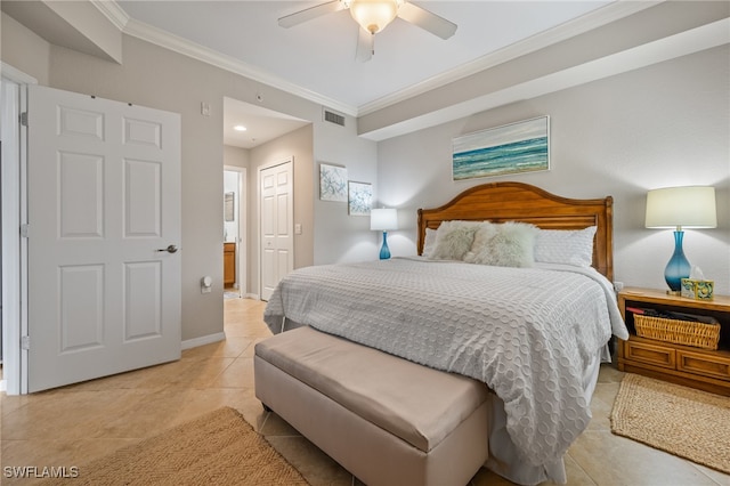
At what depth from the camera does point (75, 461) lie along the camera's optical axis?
1437mm

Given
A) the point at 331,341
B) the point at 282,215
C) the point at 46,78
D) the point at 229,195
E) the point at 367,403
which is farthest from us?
the point at 229,195

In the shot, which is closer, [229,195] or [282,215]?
[282,215]

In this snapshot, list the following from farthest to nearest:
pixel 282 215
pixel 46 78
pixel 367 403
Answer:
pixel 282 215
pixel 46 78
pixel 367 403

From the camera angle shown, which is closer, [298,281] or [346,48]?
[298,281]

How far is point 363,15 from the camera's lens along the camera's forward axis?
77.7 inches

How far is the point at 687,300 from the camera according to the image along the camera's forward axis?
2.06 m

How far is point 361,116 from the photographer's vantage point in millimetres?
4387

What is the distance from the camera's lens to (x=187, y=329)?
9.39 ft

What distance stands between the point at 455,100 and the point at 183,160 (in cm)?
284

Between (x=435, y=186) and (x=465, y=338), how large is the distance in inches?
120

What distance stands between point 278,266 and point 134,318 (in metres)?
2.17

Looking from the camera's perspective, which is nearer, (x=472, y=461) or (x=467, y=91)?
(x=472, y=461)

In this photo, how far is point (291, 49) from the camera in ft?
9.45

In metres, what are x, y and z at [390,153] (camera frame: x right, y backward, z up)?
(0.38, -4.56, 1.34)

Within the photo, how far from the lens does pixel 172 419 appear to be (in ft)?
5.79

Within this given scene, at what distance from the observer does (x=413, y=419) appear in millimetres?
1018

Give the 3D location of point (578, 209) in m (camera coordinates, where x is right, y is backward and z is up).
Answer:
(2.02, -2.88, 0.32)

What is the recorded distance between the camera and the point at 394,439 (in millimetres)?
1054

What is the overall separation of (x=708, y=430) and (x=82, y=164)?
4.18 meters

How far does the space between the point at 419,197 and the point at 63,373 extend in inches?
153

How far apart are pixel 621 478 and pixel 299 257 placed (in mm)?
3540

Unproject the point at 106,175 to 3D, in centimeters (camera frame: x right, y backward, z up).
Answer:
(-194, -228, 51)
